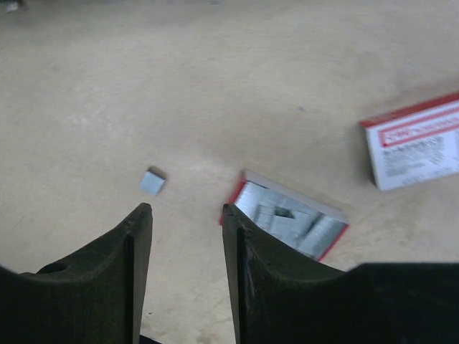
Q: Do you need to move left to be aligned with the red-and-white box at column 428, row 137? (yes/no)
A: No
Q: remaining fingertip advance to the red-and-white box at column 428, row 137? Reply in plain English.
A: Projected onto the approach axis, the distance from the fingertips to the red-and-white box at column 428, row 137 comes to 0.028 metres.
